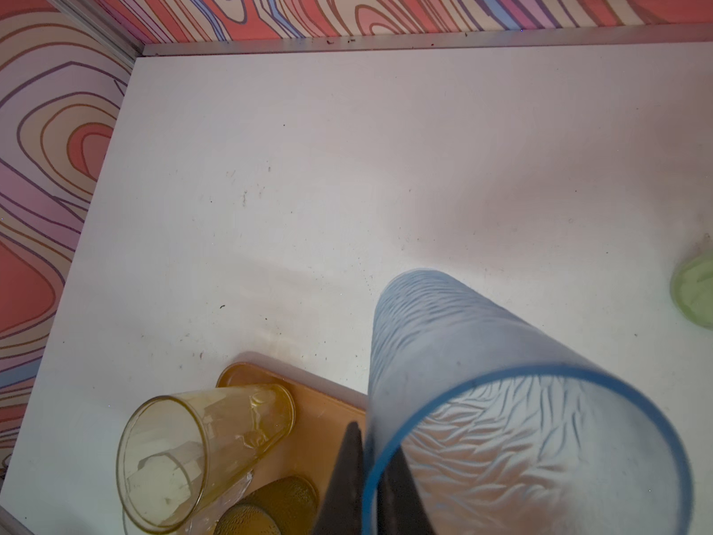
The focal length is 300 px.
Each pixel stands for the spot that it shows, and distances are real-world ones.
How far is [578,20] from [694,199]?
0.701ft

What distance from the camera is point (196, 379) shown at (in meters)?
0.392

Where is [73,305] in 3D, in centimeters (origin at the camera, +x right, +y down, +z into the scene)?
(-44.6, 5.6, 48.8)

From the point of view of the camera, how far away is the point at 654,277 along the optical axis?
0.828ft

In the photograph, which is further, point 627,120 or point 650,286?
point 627,120

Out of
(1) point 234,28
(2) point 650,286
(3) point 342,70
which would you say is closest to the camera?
(2) point 650,286

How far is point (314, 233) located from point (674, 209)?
0.353 m

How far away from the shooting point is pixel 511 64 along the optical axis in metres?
0.324

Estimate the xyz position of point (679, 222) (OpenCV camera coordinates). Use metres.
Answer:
(0.283, -0.037, 0.253)

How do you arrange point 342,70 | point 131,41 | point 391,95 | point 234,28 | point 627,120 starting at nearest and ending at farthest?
point 627,120 < point 391,95 < point 342,70 < point 234,28 < point 131,41

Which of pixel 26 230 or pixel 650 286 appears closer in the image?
pixel 650 286

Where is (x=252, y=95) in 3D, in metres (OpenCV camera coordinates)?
(-0.150, -0.234, 0.438)

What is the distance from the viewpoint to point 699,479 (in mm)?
225

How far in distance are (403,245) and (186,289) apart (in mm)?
303

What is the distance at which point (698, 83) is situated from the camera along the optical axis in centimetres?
26.5

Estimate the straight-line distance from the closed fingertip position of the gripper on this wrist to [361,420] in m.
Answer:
0.241

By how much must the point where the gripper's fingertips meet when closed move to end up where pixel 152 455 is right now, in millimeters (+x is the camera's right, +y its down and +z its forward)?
(-162, 89, 147)

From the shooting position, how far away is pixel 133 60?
575 millimetres

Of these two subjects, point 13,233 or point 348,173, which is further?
point 13,233

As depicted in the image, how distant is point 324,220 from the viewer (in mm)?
368

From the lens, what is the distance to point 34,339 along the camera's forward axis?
0.530 m

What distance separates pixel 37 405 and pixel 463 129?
0.719 meters

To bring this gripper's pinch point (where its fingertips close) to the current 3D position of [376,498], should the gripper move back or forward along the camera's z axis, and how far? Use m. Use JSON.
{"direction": "back", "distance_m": 0.021}

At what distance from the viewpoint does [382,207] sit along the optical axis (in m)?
0.347

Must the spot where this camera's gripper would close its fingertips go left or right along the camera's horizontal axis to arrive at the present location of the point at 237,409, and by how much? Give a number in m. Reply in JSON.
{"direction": "left", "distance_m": 0.100}

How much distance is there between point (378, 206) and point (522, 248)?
0.159 m

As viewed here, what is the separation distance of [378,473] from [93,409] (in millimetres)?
550
